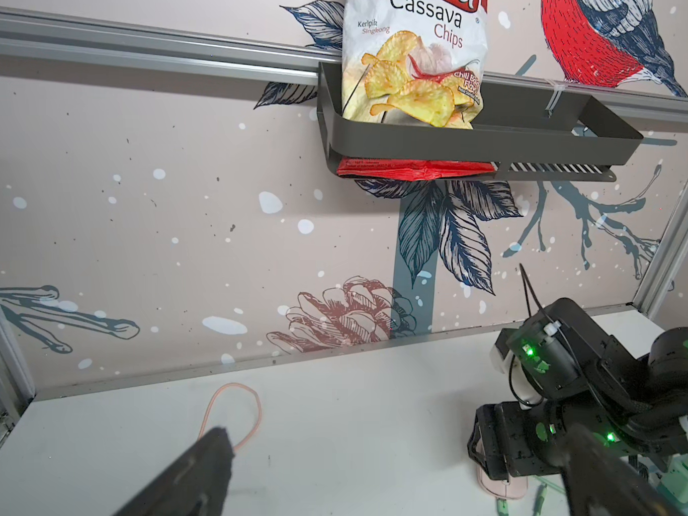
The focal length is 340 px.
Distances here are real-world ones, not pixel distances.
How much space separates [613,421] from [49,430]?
24.45 inches

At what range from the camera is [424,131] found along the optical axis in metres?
0.317

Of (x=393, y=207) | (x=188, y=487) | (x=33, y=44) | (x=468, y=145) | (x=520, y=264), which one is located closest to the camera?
(x=188, y=487)

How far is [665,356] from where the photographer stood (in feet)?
0.747

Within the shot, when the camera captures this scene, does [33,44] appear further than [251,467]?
No

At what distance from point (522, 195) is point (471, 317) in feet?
0.828

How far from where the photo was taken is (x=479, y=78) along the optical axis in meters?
0.353

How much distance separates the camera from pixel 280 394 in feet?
1.708

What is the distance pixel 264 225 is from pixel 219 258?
8.0 cm

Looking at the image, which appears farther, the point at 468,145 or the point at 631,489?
the point at 468,145

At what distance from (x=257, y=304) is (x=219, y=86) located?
0.976ft

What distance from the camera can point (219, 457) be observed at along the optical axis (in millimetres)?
96

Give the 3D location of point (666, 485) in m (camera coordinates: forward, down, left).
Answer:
(0.345, 0.247, -0.372)

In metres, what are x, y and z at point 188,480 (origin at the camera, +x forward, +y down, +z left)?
(0.083, 0.047, 0.034)

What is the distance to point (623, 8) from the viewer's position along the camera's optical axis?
1.502 feet

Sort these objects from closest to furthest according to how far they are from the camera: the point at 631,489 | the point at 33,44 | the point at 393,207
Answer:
the point at 631,489 < the point at 33,44 < the point at 393,207

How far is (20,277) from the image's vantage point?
1.603 feet

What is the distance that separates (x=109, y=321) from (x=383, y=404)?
40.3 centimetres

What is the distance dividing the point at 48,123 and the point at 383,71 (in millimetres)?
369

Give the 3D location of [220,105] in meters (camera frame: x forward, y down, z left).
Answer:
(0.439, -0.176, 0.147)

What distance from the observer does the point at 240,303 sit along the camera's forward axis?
0.565m

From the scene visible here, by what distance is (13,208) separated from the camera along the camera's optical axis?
1.483 feet

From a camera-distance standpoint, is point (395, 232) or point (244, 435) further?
point (395, 232)
